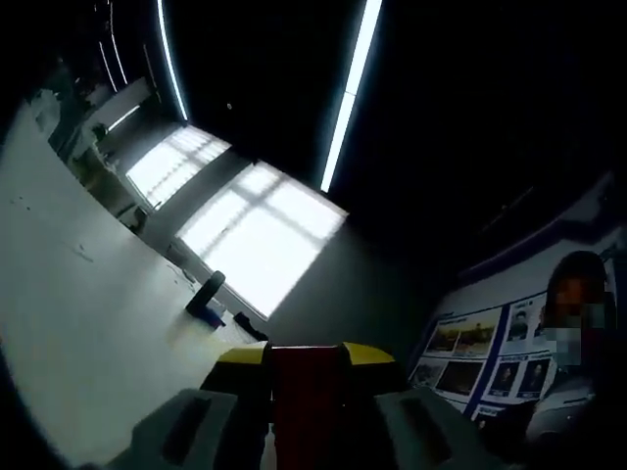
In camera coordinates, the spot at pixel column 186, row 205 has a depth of 2593 mm.
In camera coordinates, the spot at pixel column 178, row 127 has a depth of 3242 mm.
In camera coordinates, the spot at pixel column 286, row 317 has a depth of 2226 mm.
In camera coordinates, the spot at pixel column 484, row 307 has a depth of 1282 mm.
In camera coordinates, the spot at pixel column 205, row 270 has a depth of 2305 mm.
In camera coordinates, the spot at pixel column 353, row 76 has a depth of 1134 mm.
